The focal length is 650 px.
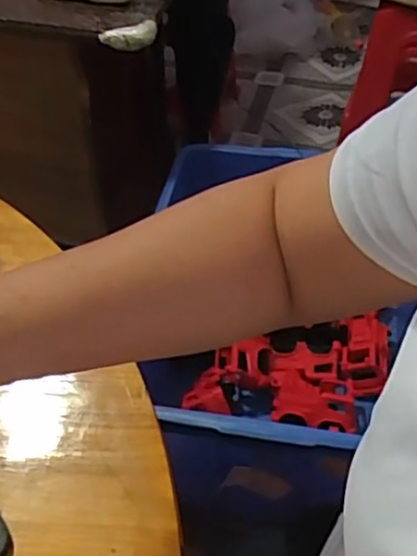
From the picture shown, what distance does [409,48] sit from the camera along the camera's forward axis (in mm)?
1462

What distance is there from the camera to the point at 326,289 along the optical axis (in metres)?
0.343

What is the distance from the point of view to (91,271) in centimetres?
29.5

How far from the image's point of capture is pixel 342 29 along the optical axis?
2350 millimetres

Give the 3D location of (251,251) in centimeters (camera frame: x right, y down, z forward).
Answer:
(2.2, -1.4, 33.4)

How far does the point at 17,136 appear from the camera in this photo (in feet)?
4.131

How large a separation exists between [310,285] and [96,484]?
190mm

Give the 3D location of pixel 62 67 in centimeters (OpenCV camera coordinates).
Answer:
(-24.5, -35.2, 107.5)

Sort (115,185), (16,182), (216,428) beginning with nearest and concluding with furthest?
1. (216,428)
2. (16,182)
3. (115,185)

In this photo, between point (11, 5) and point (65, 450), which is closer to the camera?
point (65, 450)

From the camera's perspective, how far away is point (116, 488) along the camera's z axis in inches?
16.04

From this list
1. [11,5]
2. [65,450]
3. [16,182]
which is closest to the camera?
[65,450]

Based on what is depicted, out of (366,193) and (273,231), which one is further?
(273,231)

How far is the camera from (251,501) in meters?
1.046

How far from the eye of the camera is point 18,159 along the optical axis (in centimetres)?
130.6

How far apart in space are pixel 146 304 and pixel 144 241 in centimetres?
3.4

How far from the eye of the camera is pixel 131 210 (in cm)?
191.3

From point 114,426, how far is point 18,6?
833mm

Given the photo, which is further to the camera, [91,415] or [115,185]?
[115,185]

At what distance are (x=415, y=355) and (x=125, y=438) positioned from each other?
9.87 inches

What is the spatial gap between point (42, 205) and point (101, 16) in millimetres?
496

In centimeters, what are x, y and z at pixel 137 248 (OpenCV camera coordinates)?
(-3.5, -1.5, 31.6)

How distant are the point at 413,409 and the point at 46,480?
0.893ft
